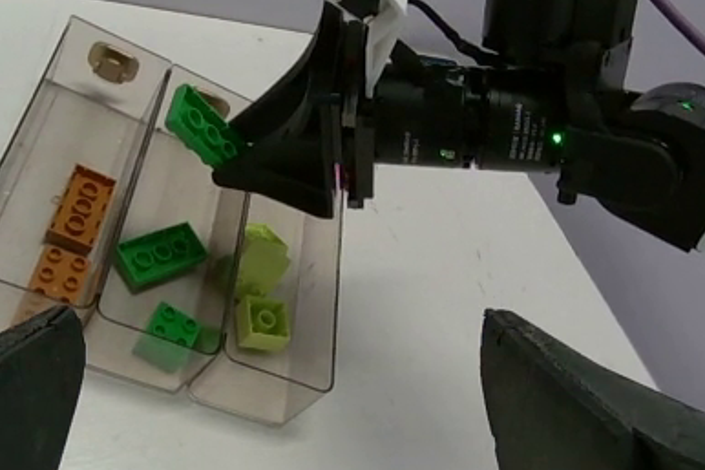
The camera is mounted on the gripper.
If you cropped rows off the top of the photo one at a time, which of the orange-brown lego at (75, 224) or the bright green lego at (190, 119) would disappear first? the bright green lego
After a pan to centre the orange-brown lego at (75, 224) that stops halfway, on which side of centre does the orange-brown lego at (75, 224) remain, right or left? left
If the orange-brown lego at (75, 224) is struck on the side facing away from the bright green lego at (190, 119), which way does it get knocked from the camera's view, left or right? right
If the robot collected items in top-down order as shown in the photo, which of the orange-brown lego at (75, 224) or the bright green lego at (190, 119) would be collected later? the orange-brown lego
